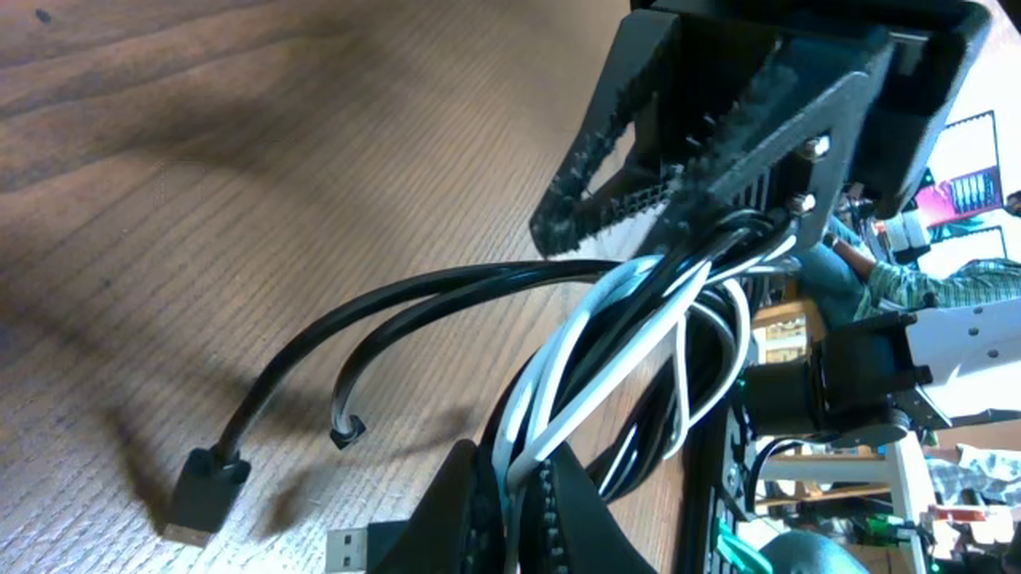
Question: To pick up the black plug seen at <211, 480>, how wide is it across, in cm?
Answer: 1.6

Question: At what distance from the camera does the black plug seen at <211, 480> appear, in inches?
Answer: 5.6

